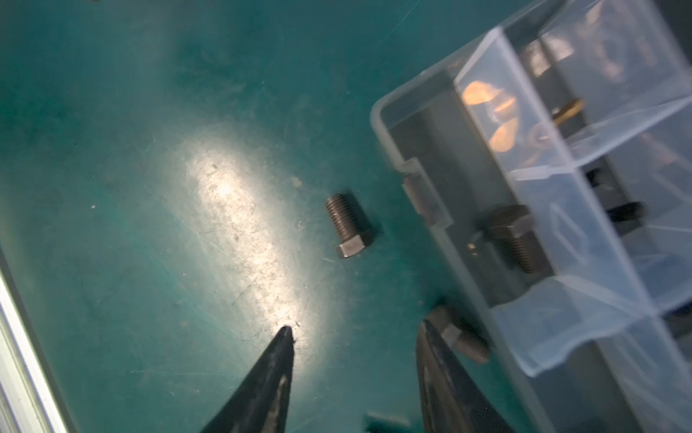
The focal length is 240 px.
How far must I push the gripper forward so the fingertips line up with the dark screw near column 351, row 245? 74 mm
